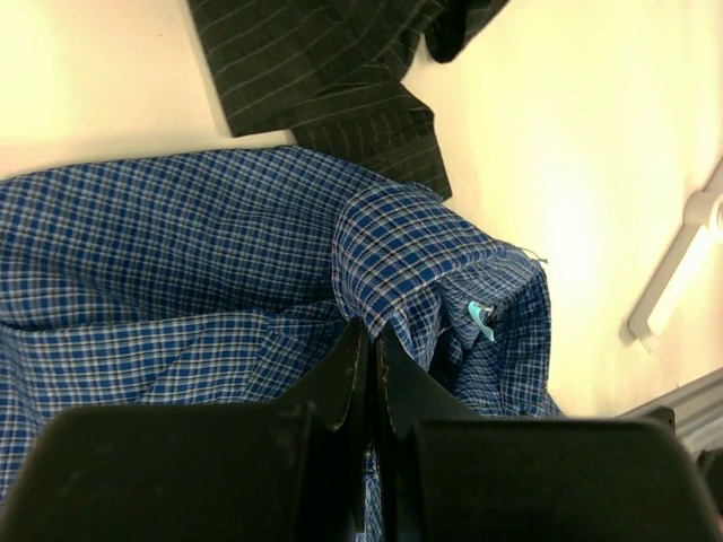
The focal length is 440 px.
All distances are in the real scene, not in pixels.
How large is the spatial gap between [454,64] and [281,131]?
154mm

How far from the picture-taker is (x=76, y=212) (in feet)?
0.745

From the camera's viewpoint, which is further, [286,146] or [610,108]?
[610,108]

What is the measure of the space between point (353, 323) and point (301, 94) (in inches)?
7.02

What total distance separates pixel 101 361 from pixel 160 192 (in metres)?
0.094

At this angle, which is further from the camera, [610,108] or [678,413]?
[678,413]

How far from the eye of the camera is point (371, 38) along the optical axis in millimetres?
299

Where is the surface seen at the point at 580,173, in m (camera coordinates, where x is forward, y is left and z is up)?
(0.419, -0.203, 0.094)

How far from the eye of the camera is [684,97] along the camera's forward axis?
488mm

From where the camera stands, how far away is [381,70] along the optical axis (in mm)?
297

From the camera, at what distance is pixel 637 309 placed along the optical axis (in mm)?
476

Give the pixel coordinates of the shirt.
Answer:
(171, 260)

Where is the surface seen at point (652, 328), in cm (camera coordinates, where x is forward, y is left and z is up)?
(46.4, -30.3, -6.0)

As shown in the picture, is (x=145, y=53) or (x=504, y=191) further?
(x=504, y=191)

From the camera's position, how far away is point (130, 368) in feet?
0.722

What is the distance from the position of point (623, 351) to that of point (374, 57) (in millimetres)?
400

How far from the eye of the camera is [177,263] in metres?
0.249

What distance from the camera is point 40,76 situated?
0.735ft
